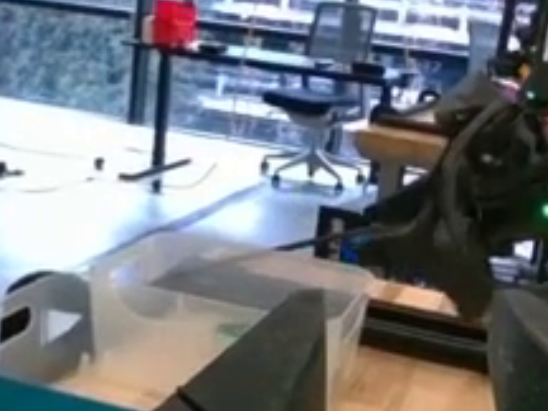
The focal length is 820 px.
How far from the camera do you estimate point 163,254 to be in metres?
0.740

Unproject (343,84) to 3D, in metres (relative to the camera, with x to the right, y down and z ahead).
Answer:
(0.391, -0.661, 4.481)

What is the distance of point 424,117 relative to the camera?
7.179 feet

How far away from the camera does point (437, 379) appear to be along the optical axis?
67.9 cm

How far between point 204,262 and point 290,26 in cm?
420.6

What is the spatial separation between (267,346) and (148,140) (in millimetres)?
5169

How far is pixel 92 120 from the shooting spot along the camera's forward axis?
536.2 cm

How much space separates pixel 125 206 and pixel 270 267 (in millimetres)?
3567

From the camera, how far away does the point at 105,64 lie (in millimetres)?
5302

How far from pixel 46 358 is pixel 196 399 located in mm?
564

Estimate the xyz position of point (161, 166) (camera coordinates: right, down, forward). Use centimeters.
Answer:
(-64.1, -23.0, 483.8)

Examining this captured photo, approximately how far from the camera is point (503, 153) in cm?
48.6

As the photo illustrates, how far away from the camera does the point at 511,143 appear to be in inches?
19.02

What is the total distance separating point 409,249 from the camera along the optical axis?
51.7cm

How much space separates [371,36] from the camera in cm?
454.1

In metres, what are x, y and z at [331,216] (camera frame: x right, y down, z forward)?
(0.205, 0.039, 2.865)

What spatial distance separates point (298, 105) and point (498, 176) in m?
4.000
